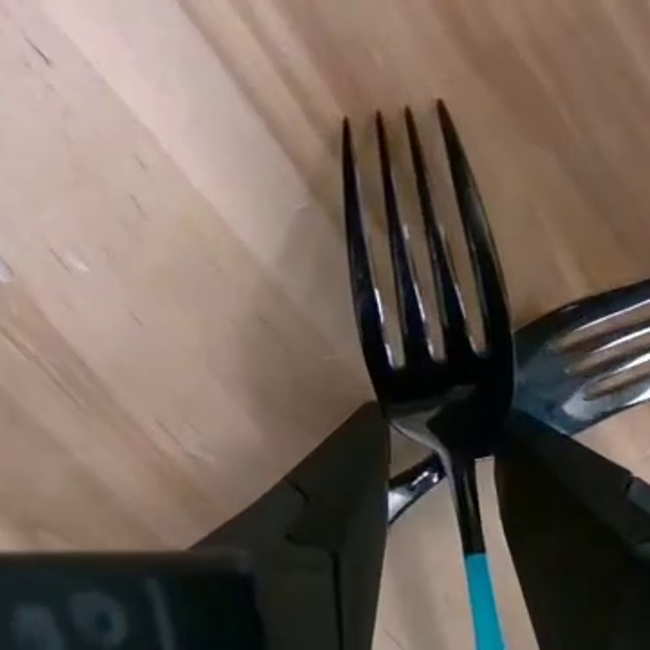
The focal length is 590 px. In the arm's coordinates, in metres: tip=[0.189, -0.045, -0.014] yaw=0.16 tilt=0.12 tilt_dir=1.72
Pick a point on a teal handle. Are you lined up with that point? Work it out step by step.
Teal handle: pixel (482, 603)
Going straight down, the gripper lands at: (448, 426)
Gap right in the image: about 0.006 m
Gap up in the image: about -0.028 m
Image right, in the arm's axes = (cos(yaw), sin(yaw)) = (cos(0.16), sin(0.16)) = (0.987, 0.159)
Image up, in the arm's axes = (-sin(yaw), cos(yaw)) = (-0.159, 0.987)
Move = gap right * image right + gap up * image up = 0.006 * (0.987, 0.159) + (-0.028) * (-0.159, 0.987) = (0.010, -0.027) m
Goal = tip + move = (0.189, -0.045) + (0.010, -0.027) = (0.199, -0.072) m
Length of the move = sqrt(0.010^2 + (-0.027)^2) = 0.029 m
Lined up (within 0.02 m)? 0.029 >= 0.02, so no
